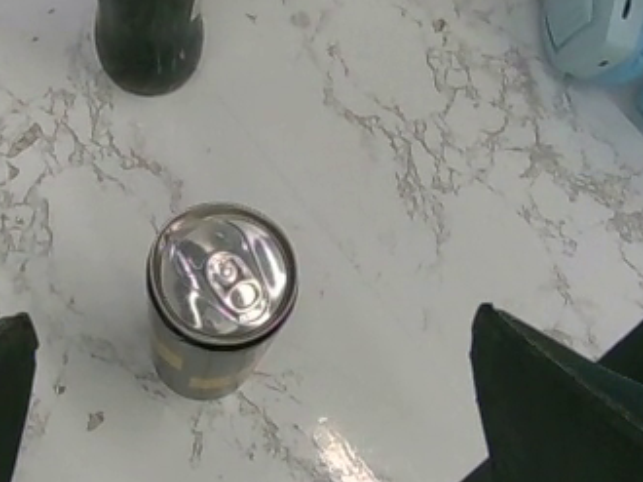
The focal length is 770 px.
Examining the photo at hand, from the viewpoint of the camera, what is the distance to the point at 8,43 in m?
0.453

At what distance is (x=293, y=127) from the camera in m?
0.472

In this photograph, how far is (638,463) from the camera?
8.6 cm

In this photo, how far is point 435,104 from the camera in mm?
501

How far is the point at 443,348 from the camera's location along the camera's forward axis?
44.1 centimetres

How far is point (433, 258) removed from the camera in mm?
460

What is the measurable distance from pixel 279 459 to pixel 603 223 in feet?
0.831

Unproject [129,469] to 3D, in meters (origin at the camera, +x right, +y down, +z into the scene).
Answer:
(-0.098, 0.116, 0.381)

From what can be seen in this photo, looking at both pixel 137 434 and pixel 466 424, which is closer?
pixel 137 434

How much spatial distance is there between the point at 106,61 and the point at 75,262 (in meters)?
0.122

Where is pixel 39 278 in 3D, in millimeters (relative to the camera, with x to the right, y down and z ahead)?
(-154, 20, 406)

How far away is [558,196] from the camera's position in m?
0.495

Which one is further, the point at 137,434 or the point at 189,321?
the point at 137,434

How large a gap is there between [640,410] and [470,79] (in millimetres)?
442

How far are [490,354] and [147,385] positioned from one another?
292mm

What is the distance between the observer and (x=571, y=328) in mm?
463

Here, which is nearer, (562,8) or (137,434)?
(137,434)
